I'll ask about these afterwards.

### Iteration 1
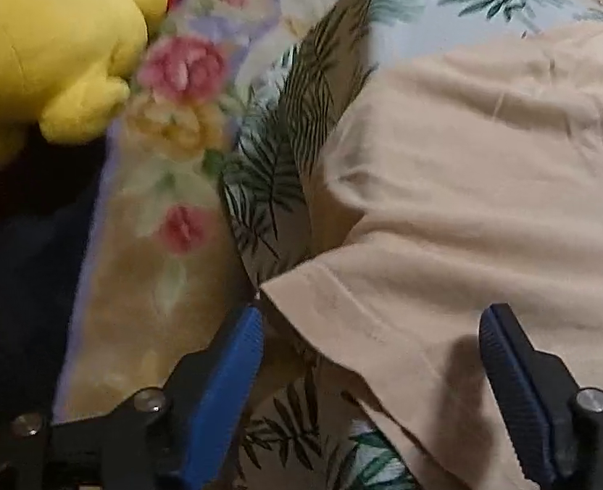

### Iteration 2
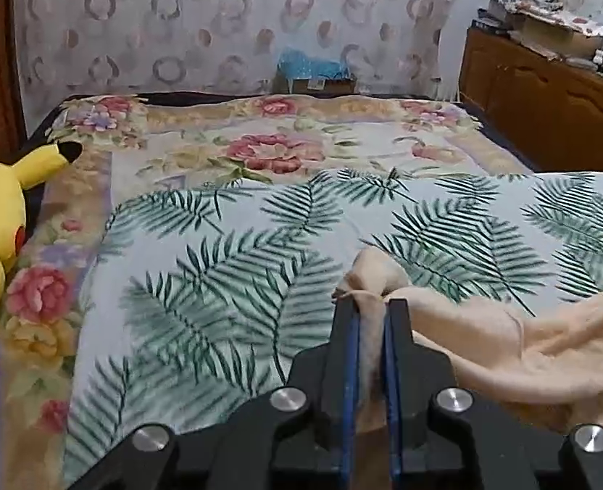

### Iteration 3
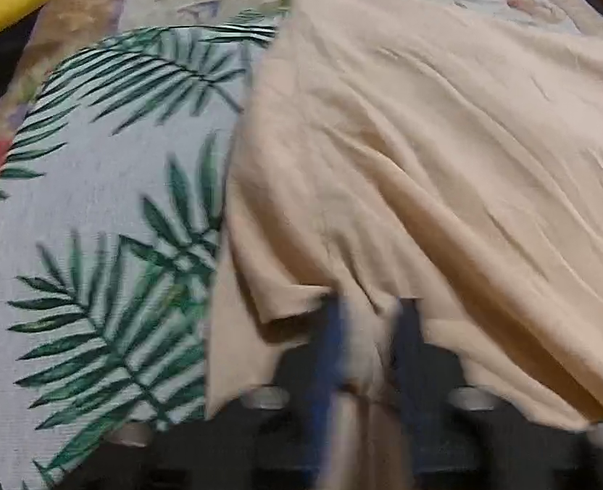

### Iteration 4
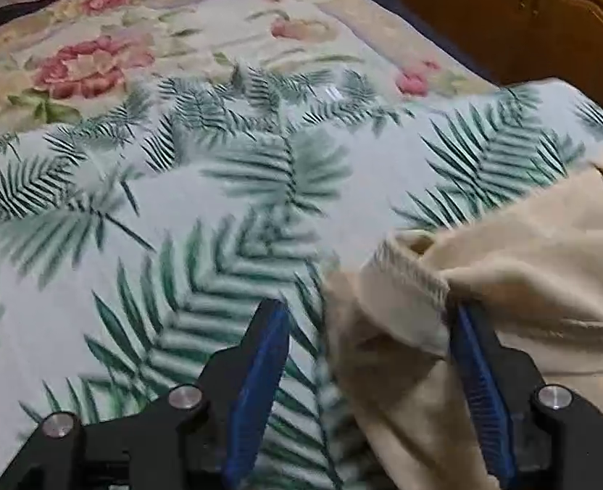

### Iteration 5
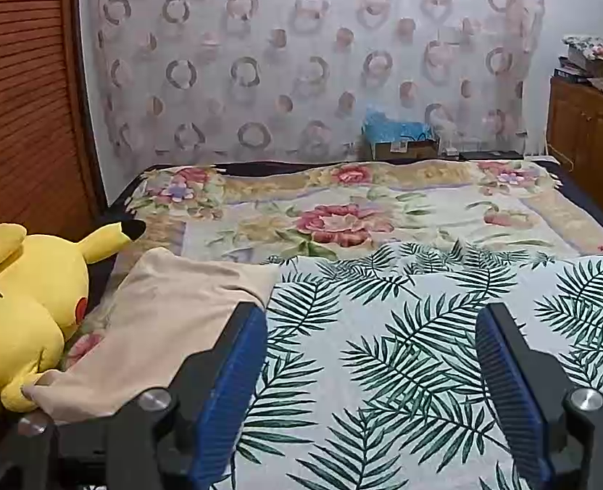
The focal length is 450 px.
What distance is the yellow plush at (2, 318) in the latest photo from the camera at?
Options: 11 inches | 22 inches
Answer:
22 inches
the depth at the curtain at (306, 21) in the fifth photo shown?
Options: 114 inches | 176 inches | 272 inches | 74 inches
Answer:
74 inches
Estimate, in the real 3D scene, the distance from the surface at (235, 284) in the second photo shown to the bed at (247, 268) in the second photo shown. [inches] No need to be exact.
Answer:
1 inch.
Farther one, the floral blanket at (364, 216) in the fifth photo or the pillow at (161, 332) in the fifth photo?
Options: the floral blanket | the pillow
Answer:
the floral blanket
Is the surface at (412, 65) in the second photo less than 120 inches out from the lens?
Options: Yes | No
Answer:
Yes
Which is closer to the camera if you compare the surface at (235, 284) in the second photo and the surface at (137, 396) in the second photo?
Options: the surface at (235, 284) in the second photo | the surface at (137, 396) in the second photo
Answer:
the surface at (137, 396) in the second photo
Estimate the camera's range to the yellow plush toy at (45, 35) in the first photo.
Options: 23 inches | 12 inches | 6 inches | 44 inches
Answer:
12 inches
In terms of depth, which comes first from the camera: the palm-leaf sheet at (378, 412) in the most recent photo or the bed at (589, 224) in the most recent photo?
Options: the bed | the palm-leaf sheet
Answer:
the palm-leaf sheet
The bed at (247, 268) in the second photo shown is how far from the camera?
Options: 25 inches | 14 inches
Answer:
14 inches
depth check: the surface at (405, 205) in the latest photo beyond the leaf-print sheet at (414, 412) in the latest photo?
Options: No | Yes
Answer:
Yes
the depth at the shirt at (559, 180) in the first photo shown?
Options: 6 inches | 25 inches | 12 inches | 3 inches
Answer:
6 inches
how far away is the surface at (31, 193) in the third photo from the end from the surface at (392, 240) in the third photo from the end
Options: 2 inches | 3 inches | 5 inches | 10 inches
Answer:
5 inches
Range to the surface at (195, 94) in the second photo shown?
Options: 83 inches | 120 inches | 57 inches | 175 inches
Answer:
57 inches
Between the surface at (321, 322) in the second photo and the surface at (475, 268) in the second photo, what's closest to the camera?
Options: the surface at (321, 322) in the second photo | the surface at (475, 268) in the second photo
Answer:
the surface at (321, 322) in the second photo
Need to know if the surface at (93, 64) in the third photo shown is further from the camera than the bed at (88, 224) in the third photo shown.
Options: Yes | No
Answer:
Yes
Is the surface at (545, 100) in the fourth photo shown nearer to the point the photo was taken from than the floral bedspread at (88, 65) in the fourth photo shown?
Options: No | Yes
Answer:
Yes
